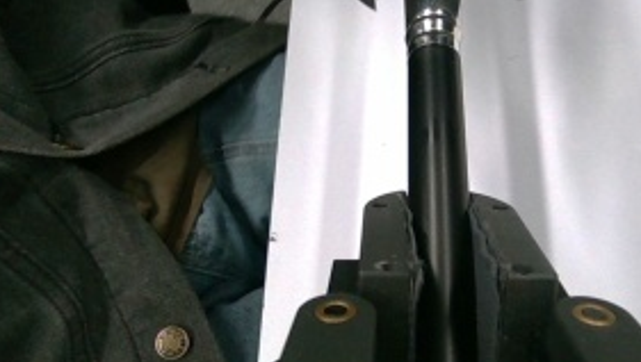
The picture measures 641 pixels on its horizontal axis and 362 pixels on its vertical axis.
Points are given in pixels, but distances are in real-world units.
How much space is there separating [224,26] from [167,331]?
20.9 cm

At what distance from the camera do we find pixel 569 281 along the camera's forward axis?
16.3 centimetres

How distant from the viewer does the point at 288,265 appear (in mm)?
190

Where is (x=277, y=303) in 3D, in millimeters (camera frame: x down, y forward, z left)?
(45, 184, 15)

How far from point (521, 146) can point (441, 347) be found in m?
0.13

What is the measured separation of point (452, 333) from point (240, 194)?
25.1 cm

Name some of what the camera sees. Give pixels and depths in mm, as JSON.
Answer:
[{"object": "brush handle", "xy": [439, 253], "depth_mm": 92}]

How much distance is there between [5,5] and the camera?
324 millimetres

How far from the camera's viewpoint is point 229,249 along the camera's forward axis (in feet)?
1.01

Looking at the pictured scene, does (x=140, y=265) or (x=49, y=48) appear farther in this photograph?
(x=49, y=48)

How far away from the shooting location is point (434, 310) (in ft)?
0.29

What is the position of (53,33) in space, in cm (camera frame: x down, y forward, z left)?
(-8.6, 31.3, 15.4)

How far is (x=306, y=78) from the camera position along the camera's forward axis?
8.89 inches

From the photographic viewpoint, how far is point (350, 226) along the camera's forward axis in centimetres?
19.2

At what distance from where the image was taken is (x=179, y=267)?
271mm

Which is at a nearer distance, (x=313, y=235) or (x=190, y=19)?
(x=313, y=235)

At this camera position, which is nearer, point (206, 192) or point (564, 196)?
point (564, 196)

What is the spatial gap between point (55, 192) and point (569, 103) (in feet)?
0.80
